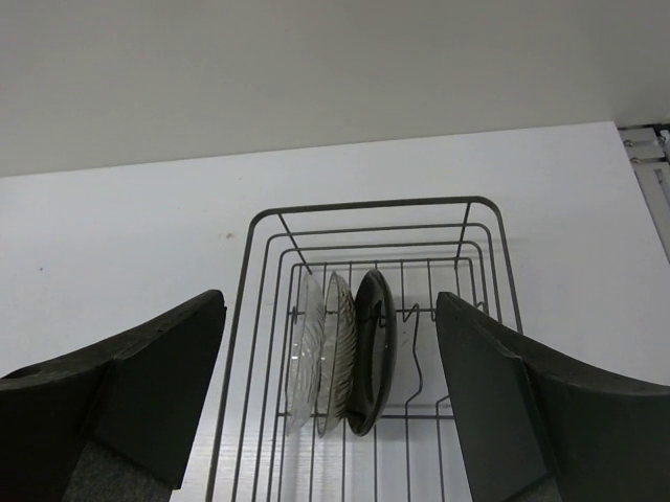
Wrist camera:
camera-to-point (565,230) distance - 48.1 cm
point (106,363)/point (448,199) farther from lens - point (448,199)
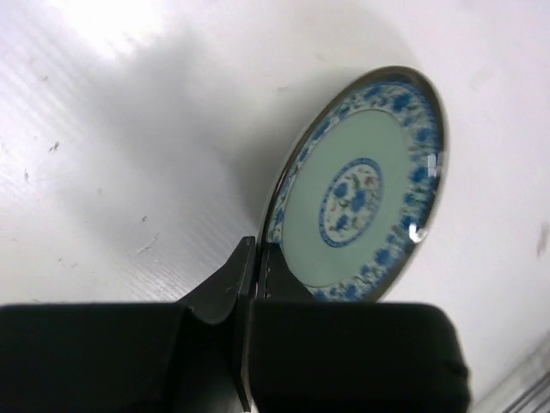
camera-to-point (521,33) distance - 21.4 cm
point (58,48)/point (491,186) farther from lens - point (491,186)
